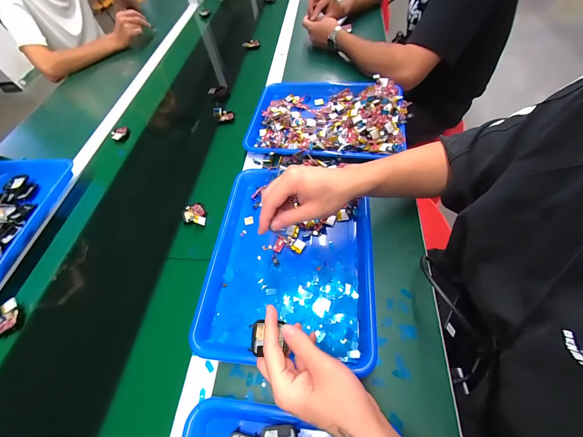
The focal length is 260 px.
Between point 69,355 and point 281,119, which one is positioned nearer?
point 281,119

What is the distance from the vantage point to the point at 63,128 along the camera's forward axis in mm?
1058

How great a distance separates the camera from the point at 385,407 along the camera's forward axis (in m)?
0.313

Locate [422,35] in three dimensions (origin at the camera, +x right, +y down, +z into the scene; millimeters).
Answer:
(304, -425, 595)

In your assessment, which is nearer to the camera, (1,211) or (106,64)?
(1,211)

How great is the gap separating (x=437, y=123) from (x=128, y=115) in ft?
4.282

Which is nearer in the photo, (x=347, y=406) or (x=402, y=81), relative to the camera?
(x=347, y=406)

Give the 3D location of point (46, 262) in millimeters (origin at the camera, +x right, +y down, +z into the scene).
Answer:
(-469, 84, 491)

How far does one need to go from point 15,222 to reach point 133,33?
0.727 meters

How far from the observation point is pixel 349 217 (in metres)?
0.449

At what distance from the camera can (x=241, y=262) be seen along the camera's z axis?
427 millimetres

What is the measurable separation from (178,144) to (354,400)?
1.528 m

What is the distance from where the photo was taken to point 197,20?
3.382 feet

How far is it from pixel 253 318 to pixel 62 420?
2.375 ft

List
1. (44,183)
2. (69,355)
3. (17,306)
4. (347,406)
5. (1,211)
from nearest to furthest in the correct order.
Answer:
(347,406), (17,306), (1,211), (44,183), (69,355)

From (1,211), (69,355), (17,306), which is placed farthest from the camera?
(69,355)

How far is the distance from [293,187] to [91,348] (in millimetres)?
908

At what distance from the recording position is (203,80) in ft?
4.164

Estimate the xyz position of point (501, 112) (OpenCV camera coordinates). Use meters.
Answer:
(1.285, -0.646, 1.569)

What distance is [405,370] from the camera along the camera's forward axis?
32.9 centimetres

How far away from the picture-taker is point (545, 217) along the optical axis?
259mm

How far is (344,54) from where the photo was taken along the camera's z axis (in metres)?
0.707

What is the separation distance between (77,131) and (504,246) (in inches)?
58.24
